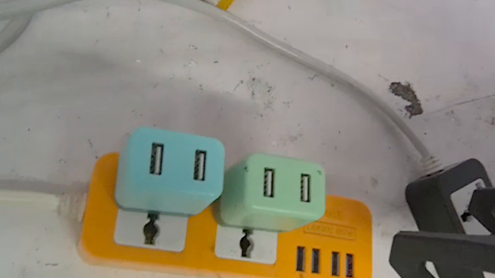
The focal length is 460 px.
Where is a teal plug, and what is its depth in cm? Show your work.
Location: (173, 165)
Edge pixels: (118, 166), (223, 180)
Size in the image = sqrt((223 - 118)^2 + (180 - 166)^2) = 106 px
True size ≈ 4.2 cm
Distance = focal length * true size / size in the image = 460 * 4.2 / 106 = 18.2 cm
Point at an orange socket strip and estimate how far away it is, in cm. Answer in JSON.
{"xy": [323, 242], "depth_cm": 25.9}
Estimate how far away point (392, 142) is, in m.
0.336
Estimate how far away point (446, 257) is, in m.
0.186
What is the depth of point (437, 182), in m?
0.304
